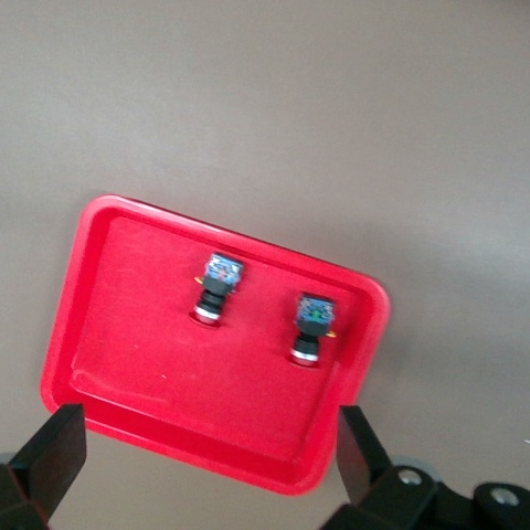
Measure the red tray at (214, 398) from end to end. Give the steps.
Actual size: about 33.1 cm
Edge pixels: (61, 299), (356, 395)
Size in the image = sqrt((356 - 61)^2 + (395 - 299)^2) = 310 px
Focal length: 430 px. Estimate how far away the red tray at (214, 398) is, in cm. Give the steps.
Distance = focal length * actual size / size in the image = 430 * 33.1 / 310 = 45.9 cm
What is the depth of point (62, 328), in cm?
46.3
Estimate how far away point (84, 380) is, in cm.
50.2
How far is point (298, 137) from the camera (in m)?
0.439
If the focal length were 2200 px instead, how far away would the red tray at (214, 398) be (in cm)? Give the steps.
Distance = focal length * actual size / size in the image = 2200 * 33.1 / 310 = 234.9 cm
